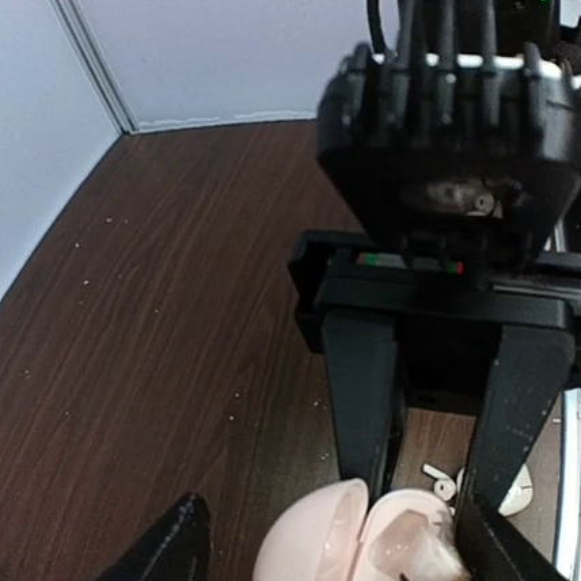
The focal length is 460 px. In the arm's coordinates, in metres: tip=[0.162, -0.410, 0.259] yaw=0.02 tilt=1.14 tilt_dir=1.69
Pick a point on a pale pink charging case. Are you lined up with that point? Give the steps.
Pale pink charging case: at (326, 546)
Going straight down, the gripper lands at: (332, 519)
Offset right in the picture ≈ 0.001 m
Offset up in the picture ≈ -0.007 m
Picture right, in the arm's axes = (cos(yaw), sin(yaw)) = (cos(0.02), sin(0.02)) = (1.000, 0.020)
Picture up, in the arm's axes = (-sin(yaw), cos(yaw)) = (-0.020, 1.000)
Move = offset right × picture right + offset up × picture up = 0.001 × (1.000, 0.020) + (-0.007) × (-0.020, 1.000) = (0.001, -0.007) m
New position = tip + move = (0.162, -0.410) + (0.001, -0.007) = (0.163, -0.417) m
Length of the move = √(0.001² + (-0.007)²) = 0.007 m
Lined up (within 0.02 m)? 0.007 < 0.02, so yes
